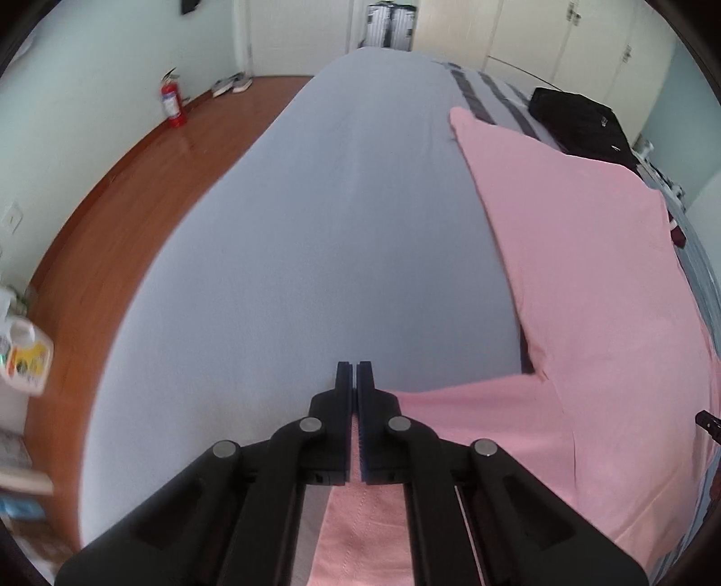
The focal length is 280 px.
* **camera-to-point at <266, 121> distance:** 124.2 cm.
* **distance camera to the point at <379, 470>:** 6.4 cm.
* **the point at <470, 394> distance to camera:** 13.3 cm.
